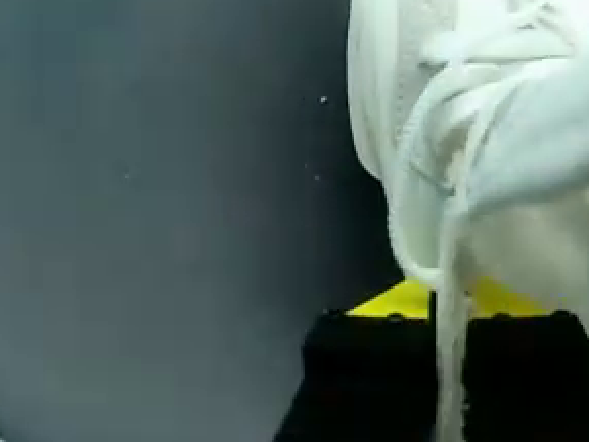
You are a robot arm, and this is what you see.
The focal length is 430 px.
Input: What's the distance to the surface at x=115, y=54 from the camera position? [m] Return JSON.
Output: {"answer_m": 0.214}
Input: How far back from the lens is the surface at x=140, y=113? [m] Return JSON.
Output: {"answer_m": 0.211}
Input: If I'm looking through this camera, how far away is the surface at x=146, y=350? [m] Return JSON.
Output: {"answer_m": 0.223}
